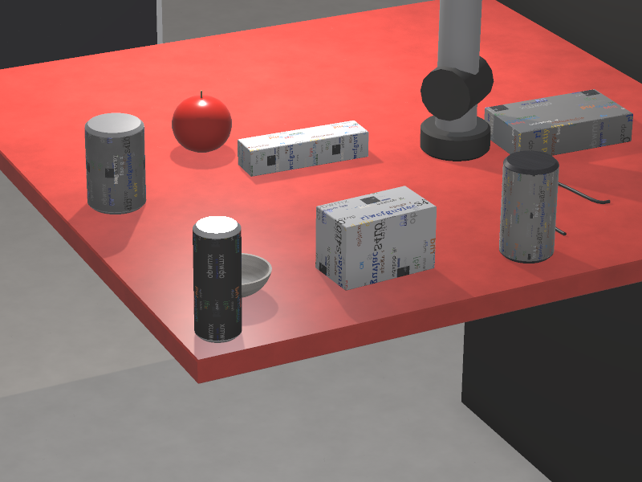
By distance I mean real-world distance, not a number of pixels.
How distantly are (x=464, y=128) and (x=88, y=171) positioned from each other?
0.51 meters

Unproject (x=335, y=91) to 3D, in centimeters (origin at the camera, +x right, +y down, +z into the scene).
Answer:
(2.1, -21.4, 310.0)

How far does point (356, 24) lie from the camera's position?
11.016 feet

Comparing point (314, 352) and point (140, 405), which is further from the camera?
point (140, 405)

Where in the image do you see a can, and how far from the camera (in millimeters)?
(217, 279), 2365 millimeters

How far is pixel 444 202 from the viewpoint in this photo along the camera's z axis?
2.75 metres

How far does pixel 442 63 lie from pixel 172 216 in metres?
0.42

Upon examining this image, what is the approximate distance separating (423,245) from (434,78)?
359 millimetres

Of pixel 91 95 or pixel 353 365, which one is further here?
pixel 353 365

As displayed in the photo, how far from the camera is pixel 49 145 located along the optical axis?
2908 millimetres

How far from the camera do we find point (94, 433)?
3724mm

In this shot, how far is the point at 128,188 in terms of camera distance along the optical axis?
2695 mm

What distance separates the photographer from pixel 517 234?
2.58 m

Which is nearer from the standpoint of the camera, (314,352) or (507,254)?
(314,352)

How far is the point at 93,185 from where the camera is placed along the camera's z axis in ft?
8.86

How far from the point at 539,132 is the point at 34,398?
1.32 metres

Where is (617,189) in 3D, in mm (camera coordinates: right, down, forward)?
(382, -66, 2793)

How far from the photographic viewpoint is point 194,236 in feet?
7.74
